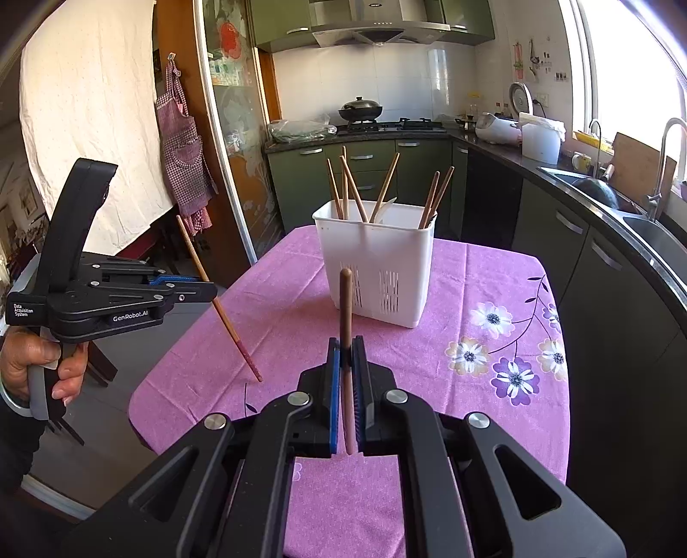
Q1. What is the direct line distance between point [261, 159] and point [511, 374], in centimetres? Just the number.
A1. 182.8

Q2. I'd like to know which is nearer the camera: point [511, 374] or point [372, 176].
A2. point [511, 374]

Q3. Measure the straight-line distance from point [372, 176] to point [156, 401]. (Unit: centimetres) Just the number.
A3. 176.2

Q4. Depth to point [261, 159], please. (Unit: centimetres) Just the number.
A4. 162.1

Q5. Which of point [540, 232] and point [156, 401] is at the greater distance from the camera?
A5. point [540, 232]

Q6. Depth of point [117, 264] from the viewer, in centimetres? Just the number.
A6. 16.2

Q7. If I drew a straight line from point [540, 232] to point [117, 264], how long would it be, in centimetres? Just the number.
A7. 108.5

